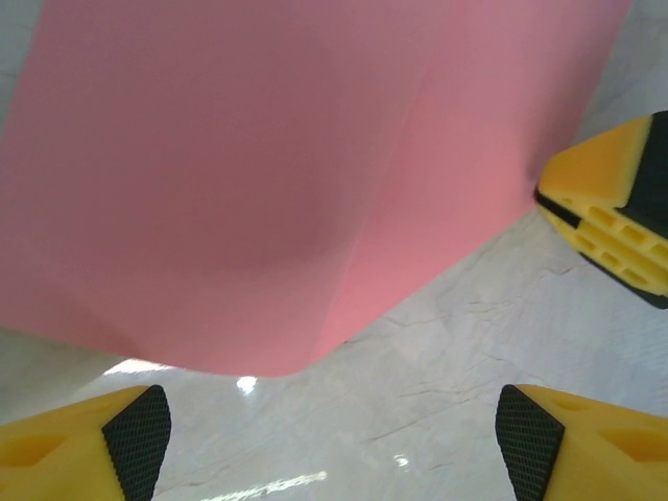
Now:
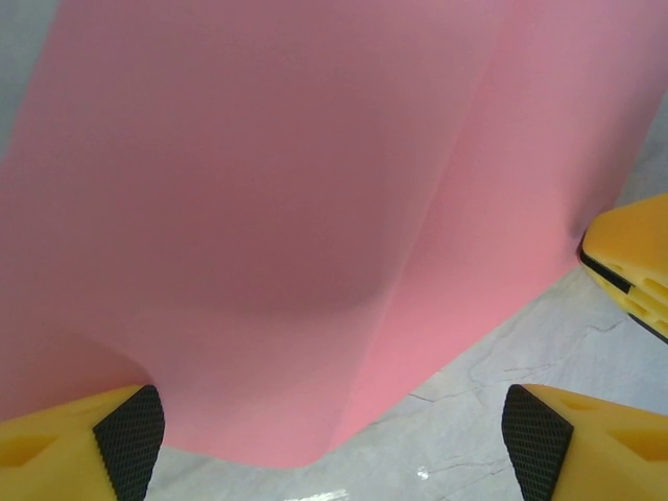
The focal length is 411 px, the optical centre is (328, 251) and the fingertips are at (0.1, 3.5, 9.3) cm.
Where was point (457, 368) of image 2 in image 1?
[426, 296]
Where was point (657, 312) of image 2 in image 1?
[602, 244]
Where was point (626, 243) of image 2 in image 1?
[576, 176]
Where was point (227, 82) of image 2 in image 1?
out of view
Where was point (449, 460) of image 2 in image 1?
[420, 385]
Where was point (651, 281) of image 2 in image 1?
[596, 209]
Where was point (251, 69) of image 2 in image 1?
out of view
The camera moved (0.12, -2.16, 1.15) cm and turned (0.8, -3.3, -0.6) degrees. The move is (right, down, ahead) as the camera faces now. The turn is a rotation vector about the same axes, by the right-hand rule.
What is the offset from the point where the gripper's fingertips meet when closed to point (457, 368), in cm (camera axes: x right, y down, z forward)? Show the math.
Same point in image 1: (426, 296)
Lens distortion: small
Corrected for the turn = (426, 296) rotated by (-0.8, 3.3, 0.6) degrees = (451, 304)
Parallax in y = 304 - 368 = -64 px
Pixels from centre = 304 - 251 = 53 px
Depth = (focal length × move down - pixels from centre × move ahead) / parallax = (411 × (-2.16) - 53 × 1.15) / (-64) = (-887.76 - 60.95) / (-64) = -948.71 / (-64) = 14.8 cm
Right of the camera = (x - centre x) × depth / focal length = (457 - 328) × 14.8 / 411 = 4.6 cm
Down from the camera = (y - centre y) × depth / focal length = (368 - 251) × 14.8 / 411 = 4.2 cm
Offset = (right, down, depth) - fingertips = (4.6, 4.2, 14.8) - (0.1, 3.5, 9.3) = (4.5, 0.7, 5.5) cm
Would closing now pinch that exact spot? no
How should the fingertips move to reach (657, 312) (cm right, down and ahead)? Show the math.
Same point in image 1: (602, 244)
Lens distortion: small
Corrected for the turn = (602, 244) rotated by (-0.8, 3.3, 0.6) degrees = (638, 253)
Parallax in y = 253 - 312 = -59 px
Pixels from centre = 253 - 251 = 2 px
Depth = (focal length × move down - pixels from centre × move ahead) / parallax = (411 × (-2.16) - 2 × 1.15) / (-59) = (-887.76 - 2.3) / (-59) = -890.06 / (-59) = 15.1 cm
Right of the camera ≈ 12.3 cm
Down from the camera ≈ 2.3 cm
Offset = (right, down, depth) - fingertips = (12.3, 2.3, 15.1) - (0.1, 3.5, 9.3) = (12.2, -1.2, 5.8) cm
Would closing now pinch that exact spot? no
